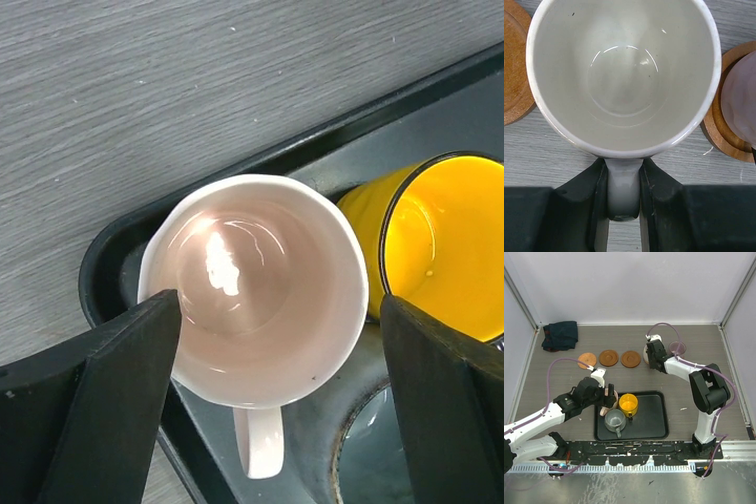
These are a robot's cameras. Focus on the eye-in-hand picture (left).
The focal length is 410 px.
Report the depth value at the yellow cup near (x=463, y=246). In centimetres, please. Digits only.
22.9
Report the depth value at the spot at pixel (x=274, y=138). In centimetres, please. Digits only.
24.2
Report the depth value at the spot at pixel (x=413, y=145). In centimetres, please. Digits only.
25.7
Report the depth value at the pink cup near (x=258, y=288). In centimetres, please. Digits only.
20.7
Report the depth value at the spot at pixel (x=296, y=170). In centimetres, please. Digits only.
24.3
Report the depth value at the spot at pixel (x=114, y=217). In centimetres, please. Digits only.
22.8
